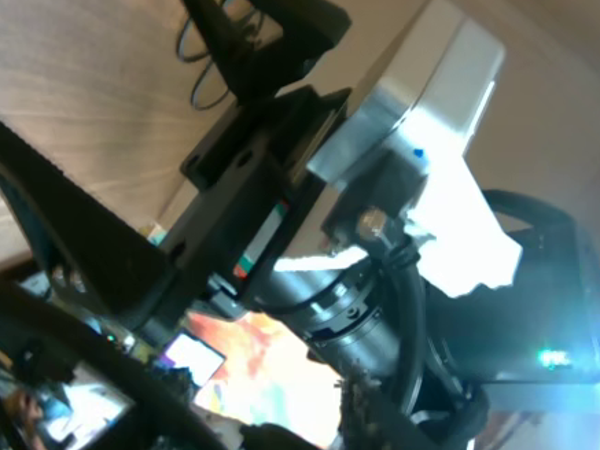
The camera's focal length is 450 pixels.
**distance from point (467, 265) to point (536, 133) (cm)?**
~89.8 centimeters.

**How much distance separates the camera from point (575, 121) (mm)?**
~872 millimeters.

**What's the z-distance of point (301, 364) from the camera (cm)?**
~263.8 centimeters.

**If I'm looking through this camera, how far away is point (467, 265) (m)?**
~0.109 meters.

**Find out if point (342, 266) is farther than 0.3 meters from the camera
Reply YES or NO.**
NO.

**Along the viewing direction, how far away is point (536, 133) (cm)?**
~88.5 centimeters.

